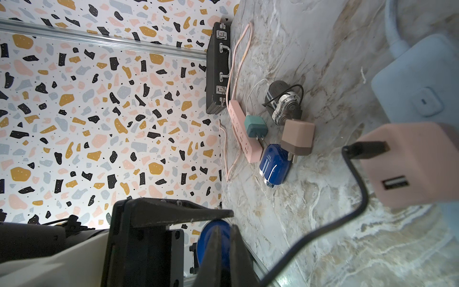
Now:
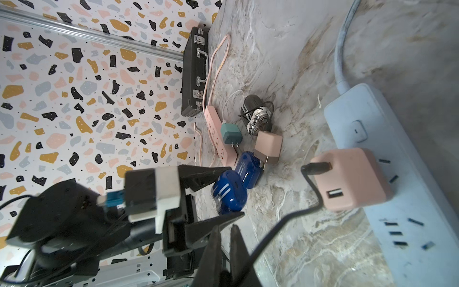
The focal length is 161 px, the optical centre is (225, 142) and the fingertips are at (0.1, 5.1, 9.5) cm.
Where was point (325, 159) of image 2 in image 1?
[378, 137]
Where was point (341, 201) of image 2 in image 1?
[404, 194]
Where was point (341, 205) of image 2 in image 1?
[403, 199]
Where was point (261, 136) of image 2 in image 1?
[289, 125]
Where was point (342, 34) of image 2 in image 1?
out of view
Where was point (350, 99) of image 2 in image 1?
[413, 60]
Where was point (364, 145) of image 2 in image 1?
[438, 119]
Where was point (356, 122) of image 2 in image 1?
[423, 89]
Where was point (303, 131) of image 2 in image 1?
[342, 114]
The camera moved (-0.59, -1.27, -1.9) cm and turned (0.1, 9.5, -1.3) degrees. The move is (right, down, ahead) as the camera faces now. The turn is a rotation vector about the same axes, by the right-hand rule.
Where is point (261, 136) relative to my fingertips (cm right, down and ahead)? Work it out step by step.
Same point in image 1: (289, 125)
Lens distortion: small
Without the rotation = (289, 125) rotated by (-0.1, -9.5, 1.3) degrees = (260, 127)
Shift in y = 127 - 136 = -9 px, too small to triangulate
Depth ≈ 27.4 cm
Right of the camera = (x - centre x) · depth / focal length = (261 - 225) · 27.4 / 161 = 6.1 cm
Down from the camera = (y - centre y) · depth / focal length = (136 - 142) · 27.4 / 161 = -1.0 cm
Offset = (right, down, depth) - fingertips = (6.1, -1.0, 27.4) - (0.1, 5.1, 9.5) = (6.0, -6.1, 17.9) cm
Is that point where the fingertips would close? no
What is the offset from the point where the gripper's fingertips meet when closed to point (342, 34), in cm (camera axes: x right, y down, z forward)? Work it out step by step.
Same point in image 1: out of view, so can't triangulate
Depth ≈ 18.3 cm
Right of the camera ≈ 13.4 cm
Down from the camera ≈ -11.5 cm
Offset = (right, down, depth) - fingertips = (13.4, -11.5, 18.3) - (0.1, 5.1, 9.5) = (13.3, -16.6, 8.8) cm
Is that point where the fingertips would close? no
